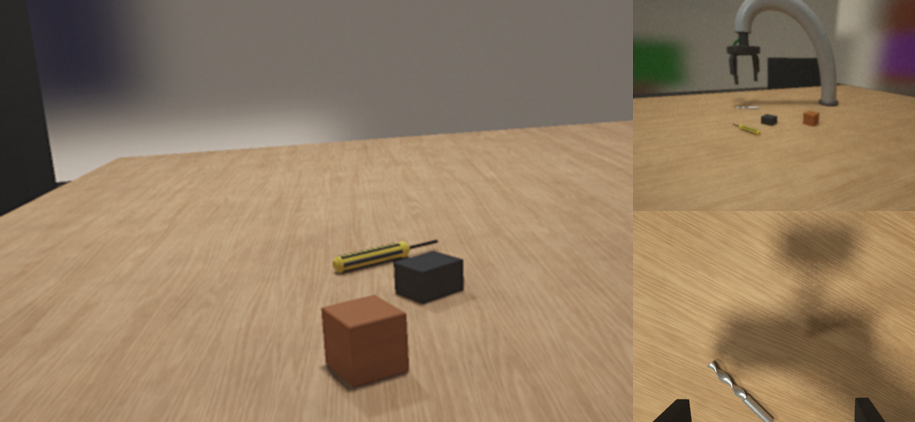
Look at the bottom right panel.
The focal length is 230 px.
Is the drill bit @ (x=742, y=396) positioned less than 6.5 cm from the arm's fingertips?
No
